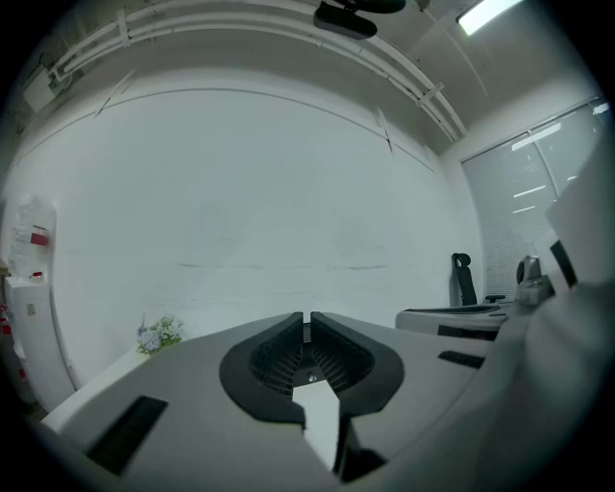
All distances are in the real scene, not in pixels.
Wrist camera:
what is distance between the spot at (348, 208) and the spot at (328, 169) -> 22.8cm.
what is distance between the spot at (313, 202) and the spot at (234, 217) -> 34.2cm.
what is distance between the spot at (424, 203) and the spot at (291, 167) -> 117.2cm.
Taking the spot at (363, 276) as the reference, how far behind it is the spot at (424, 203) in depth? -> 35.5cm.
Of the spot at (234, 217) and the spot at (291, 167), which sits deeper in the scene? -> The spot at (291, 167).
